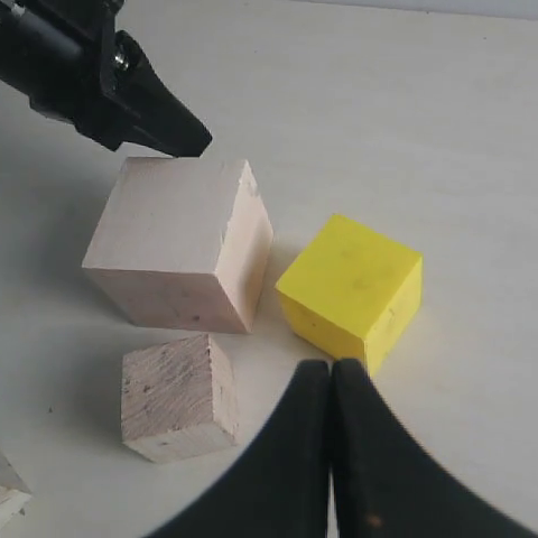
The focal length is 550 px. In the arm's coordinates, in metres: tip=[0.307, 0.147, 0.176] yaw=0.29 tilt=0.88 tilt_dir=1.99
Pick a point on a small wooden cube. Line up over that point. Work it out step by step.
Small wooden cube: at (179, 249)
Spot straight below the gripper: (377, 495)
Error right in the picture ≈ -0.098 m
Error up in the picture ≈ 0.116 m
Picture right, in the arm's axes = (cos(yaw), sin(yaw)) = (cos(0.29), sin(0.29)) = (0.958, 0.286)
Picture up, in the arm's axes = (-sin(yaw), cos(yaw)) = (-0.286, 0.958)
Move = error right · picture right + error up · picture up = -0.098 · (0.958, 0.286) + 0.116 · (-0.286, 0.958) = (-0.127, 0.083) m
Goal = tip + move = (0.307, 0.147) + (-0.127, 0.083) = (0.180, 0.230) m
Length of the move = √((-0.127)² + 0.083²) = 0.152 m
Lined up to begin with (within 0.02 m)? 0.152 ≥ 0.02, so no
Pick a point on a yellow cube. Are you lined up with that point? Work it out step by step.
Yellow cube: at (351, 290)
Spot straight below the gripper: (377, 495)
Error right in the picture ≈ -0.007 m
Error up in the picture ≈ 0.096 m
Picture right, in the arm's axes = (cos(yaw), sin(yaw)) = (cos(0.29), sin(0.29)) = (0.958, 0.286)
Picture up, in the arm's axes = (-sin(yaw), cos(yaw)) = (-0.286, 0.958)
Move = error right · picture right + error up · picture up = -0.007 · (0.958, 0.286) + 0.096 · (-0.286, 0.958) = (-0.034, 0.090) m
Goal = tip + move = (0.307, 0.147) + (-0.034, 0.090) = (0.273, 0.237) m
Length of the move = √((-0.034)² + 0.090²) = 0.096 m
Lined up (within 0.02 m)? 0.096 ≥ 0.02, so no
